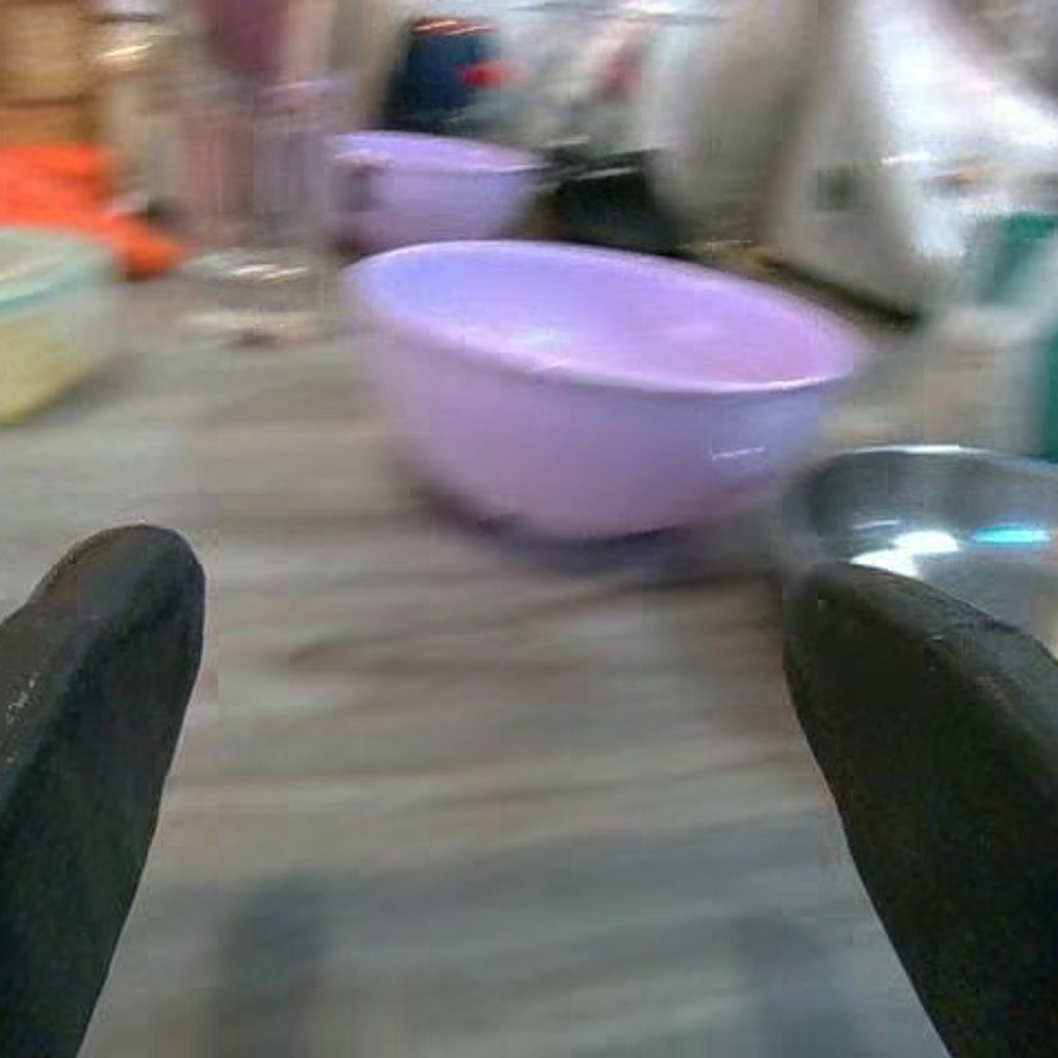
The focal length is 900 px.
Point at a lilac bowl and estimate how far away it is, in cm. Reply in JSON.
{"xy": [585, 395], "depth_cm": 20.4}
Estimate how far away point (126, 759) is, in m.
0.078
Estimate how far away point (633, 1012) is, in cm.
13.2
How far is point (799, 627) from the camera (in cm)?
10.0
